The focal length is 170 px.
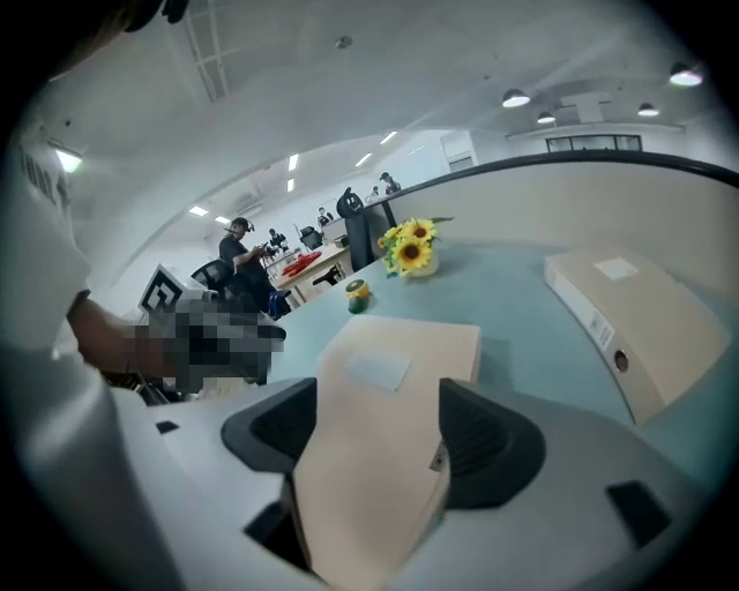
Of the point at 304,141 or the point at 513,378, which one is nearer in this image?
the point at 513,378

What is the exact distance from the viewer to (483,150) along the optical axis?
3746 millimetres

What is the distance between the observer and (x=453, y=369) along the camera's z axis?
18.2 cm

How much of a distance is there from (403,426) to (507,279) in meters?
0.383

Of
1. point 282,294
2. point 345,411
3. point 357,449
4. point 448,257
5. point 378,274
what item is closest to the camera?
point 357,449

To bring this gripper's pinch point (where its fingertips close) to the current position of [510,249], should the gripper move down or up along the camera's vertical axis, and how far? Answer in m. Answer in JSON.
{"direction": "up", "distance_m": 0.183}

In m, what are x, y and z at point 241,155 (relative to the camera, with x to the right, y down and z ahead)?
(-1.768, -1.768, 1.531)

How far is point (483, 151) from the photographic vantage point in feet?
12.321

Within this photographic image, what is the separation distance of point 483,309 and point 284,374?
1.557 feet

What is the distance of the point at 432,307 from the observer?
15.09 inches

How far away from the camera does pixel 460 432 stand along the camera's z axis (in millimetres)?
65

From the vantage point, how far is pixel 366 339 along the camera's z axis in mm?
279

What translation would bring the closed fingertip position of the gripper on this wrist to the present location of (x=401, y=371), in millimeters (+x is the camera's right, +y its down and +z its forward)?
(35, 47, 101)

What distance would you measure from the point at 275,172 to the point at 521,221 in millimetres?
6212

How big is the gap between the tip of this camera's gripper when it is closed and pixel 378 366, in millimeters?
130

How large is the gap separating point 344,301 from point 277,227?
6.660 meters

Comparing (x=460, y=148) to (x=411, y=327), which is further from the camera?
(x=460, y=148)

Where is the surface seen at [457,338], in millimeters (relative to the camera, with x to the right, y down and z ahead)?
(105, 62, 216)

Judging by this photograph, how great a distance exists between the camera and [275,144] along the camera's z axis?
171.4cm

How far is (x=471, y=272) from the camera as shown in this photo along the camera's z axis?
0.436 meters

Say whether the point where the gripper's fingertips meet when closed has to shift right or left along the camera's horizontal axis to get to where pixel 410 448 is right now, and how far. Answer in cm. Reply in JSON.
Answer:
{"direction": "right", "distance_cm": 3.6}

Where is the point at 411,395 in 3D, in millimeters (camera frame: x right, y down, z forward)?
(36, 115, 176)

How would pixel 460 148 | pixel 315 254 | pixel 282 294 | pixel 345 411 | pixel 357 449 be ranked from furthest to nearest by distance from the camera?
pixel 460 148 > pixel 315 254 > pixel 282 294 > pixel 345 411 > pixel 357 449

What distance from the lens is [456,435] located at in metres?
0.065

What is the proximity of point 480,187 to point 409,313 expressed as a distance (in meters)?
0.474

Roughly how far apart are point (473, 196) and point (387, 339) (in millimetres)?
564

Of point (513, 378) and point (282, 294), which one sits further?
point (282, 294)
